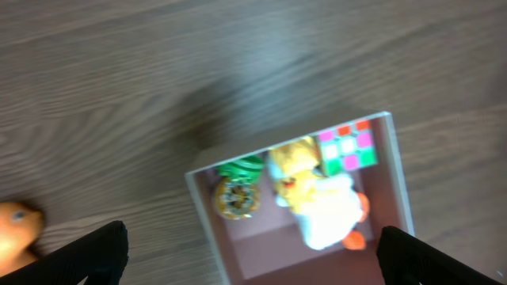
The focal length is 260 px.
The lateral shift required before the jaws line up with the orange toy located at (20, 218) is 253 mm left.
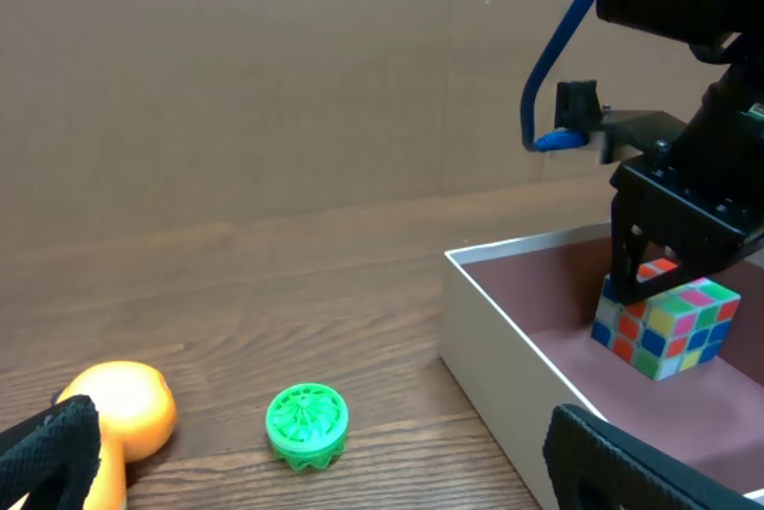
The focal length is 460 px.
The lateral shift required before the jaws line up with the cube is 220 mm right.
